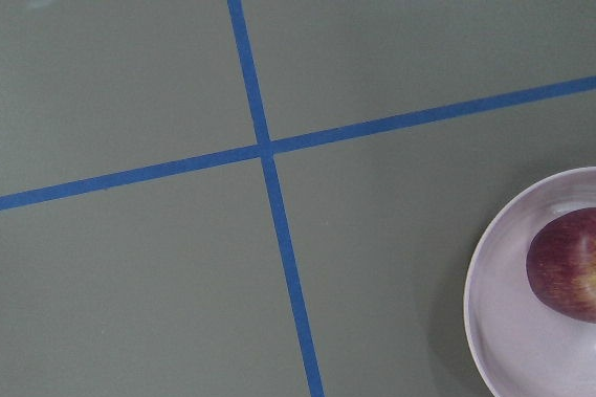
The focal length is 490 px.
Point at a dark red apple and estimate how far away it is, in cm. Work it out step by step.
Position in the image: (561, 251)
Opposite edges: (560, 217), (560, 312)
Size in the image = 312 - 217 = 95 px
True size ~ 6.3 cm
Distance = focal length * true size / size in the image = 490 * 6.3 / 95 = 32.5 cm
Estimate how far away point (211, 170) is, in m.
0.366
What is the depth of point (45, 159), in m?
0.364
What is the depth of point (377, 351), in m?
0.365
